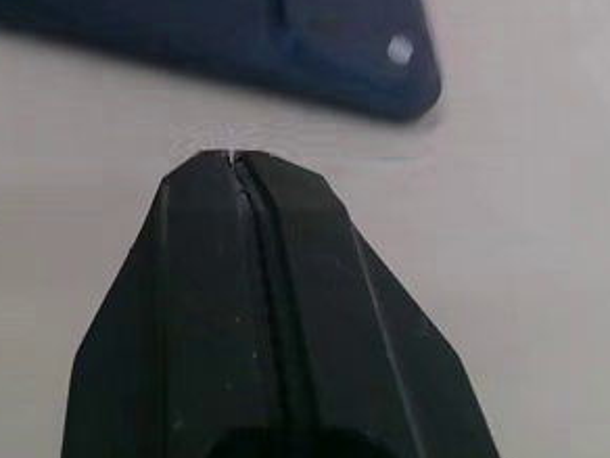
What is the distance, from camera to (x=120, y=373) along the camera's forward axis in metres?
0.064

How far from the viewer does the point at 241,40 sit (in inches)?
6.90

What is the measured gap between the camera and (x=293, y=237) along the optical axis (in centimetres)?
7.4

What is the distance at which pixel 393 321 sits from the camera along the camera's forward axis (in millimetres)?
72

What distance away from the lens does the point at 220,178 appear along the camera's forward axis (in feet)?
0.272

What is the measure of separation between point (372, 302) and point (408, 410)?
0.010 m

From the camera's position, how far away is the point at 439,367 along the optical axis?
0.229 ft

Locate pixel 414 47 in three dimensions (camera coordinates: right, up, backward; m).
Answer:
(0.025, 0.043, -0.198)

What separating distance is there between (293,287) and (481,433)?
1.7 centimetres

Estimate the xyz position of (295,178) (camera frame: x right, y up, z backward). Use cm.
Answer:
(-0.1, 0.5, -8.4)

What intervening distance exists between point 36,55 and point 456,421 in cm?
11.9

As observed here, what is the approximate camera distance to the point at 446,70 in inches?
8.50

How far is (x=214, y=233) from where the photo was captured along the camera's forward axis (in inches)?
2.92

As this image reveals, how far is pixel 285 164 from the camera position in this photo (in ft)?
0.288

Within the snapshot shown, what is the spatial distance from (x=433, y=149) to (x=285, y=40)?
0.044 metres

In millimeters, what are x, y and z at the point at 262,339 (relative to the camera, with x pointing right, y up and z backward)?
(-4, -8, -66)
